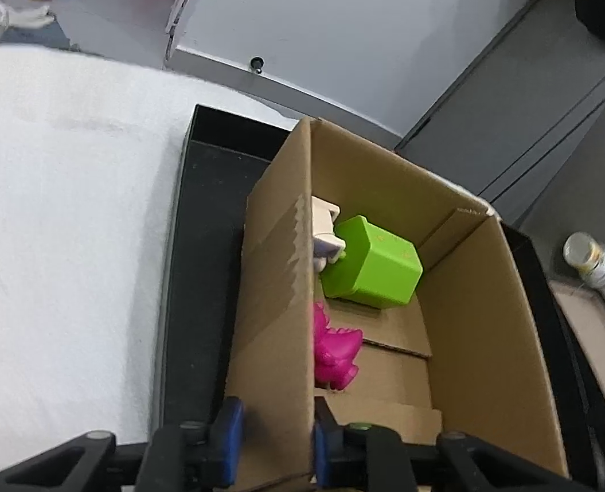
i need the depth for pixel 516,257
Maybe 19.6 inches.
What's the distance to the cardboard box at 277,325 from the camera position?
Maybe 6.7 inches.
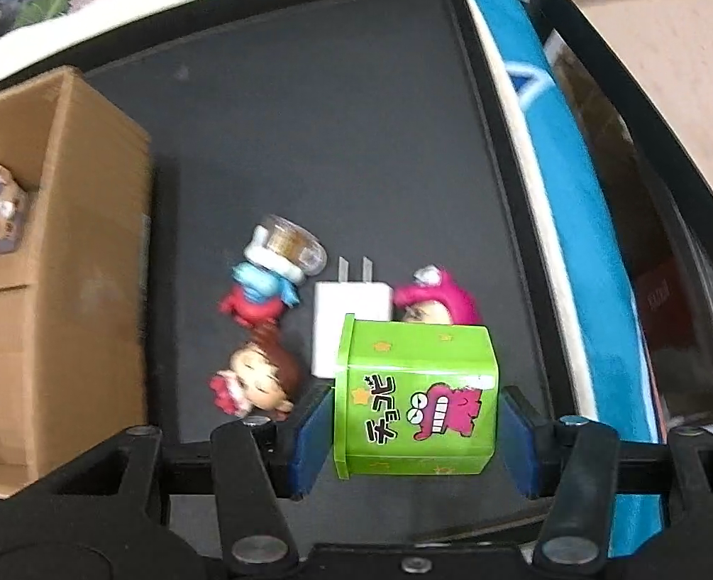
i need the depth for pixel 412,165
Maybe 11.6 inches.
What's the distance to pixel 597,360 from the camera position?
Maybe 9.8 inches.
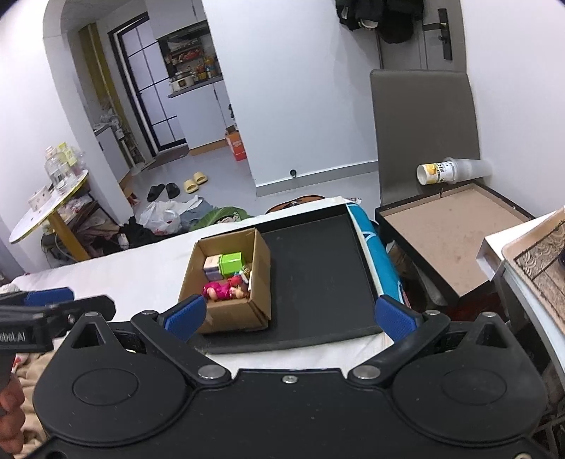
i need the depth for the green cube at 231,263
Maybe 23.0 inches.
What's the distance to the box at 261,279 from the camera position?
Maybe 20.1 inches.
